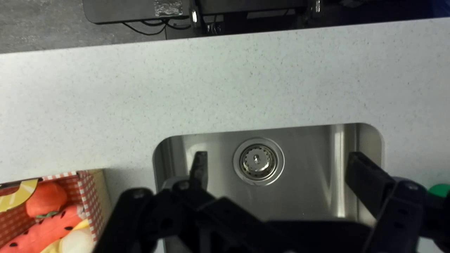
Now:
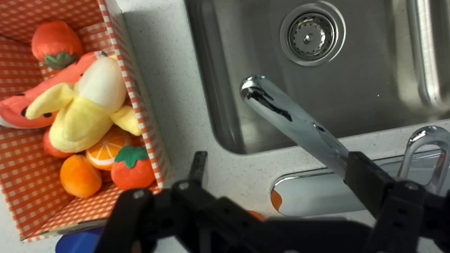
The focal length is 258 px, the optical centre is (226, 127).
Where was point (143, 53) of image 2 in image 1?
[116, 199]
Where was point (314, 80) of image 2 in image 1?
[256, 195]
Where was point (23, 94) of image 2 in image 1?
[16, 244]
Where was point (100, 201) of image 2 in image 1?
out of view
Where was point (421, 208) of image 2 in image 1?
on the gripper
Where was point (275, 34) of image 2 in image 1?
[230, 158]
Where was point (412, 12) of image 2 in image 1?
[333, 160]
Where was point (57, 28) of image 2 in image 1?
[48, 193]
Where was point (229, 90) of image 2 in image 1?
hidden
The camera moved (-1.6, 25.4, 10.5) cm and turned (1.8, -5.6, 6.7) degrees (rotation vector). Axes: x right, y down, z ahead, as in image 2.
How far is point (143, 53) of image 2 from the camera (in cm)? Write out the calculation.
In image 1: (116, 199)
Lens distortion: small
Corrected for the turn = (116, 199) rotated by (-1.8, 5.6, -6.7) degrees = (153, 216)
Disparity in y = 216 − 53 = 163 px
Pixels from centre = 216 − 127 = 89 px
Depth = (focal length × move down − pixels from centre × move ahead) ÷ disparity = (258 × 25.4 − 89 × 10.5) ÷ 163 = (6553.2 − 934.5) ÷ 163 = 5618.7 ÷ 163 = 34.5 cm
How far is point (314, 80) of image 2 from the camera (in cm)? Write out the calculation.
In image 1: (256, 195)
Lens distortion: small
Corrected for the turn = (256, 195) rotated by (-1.8, 5.6, -6.7) degrees = (291, 199)
Disparity in y = 199 − 80 = 119 px
Pixels from centre = 199 − 127 = 72 px
Depth = (focal length × move down − pixels from centre × move ahead) ÷ disparity = (258 × 25.4 − 72 × 10.5) ÷ 119 = (6553.2 − 756) ÷ 119 = 5797.2 ÷ 119 = 48.7 cm
